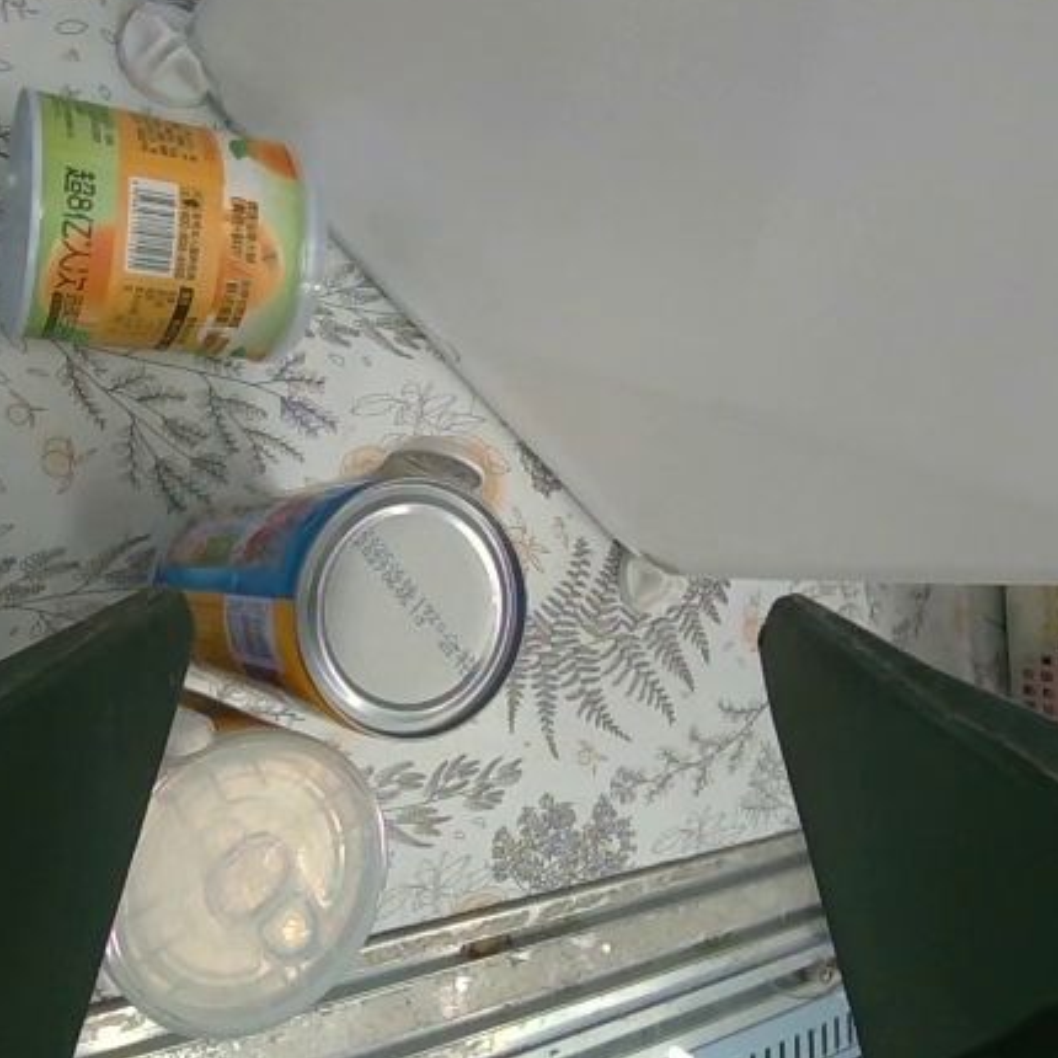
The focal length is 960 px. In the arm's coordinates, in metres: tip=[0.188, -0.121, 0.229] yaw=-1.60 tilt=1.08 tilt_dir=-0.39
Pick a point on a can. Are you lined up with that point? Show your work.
Can: at (370, 596)
Where the gripper would land, going straight down: (252, 596)
Gap right in the picture ~ 0.025 m
Gap up in the picture ~ 0.001 m
Picture right, in the arm's axes = (cos(yaw), sin(yaw)) = (cos(-1.60), sin(-1.60)) = (-0.029, -1.000)
Picture up, in the arm's axes = (-sin(yaw), cos(yaw)) = (1.000, -0.029)
Move = gap right * picture right + gap up * picture up = 0.025 * (-0.029, -1.000) + 0.001 * (1.000, -0.029) = (0.000, -0.025) m
Target = tip + move = (0.188, -0.121) + (0.000, -0.025) = (0.188, -0.146) m
Distance to move = sqrt(0.000**2 + (-0.025)**2) = 0.025 m
Lined up (within 0.02 m)? 0.025 >= 0.02, so no
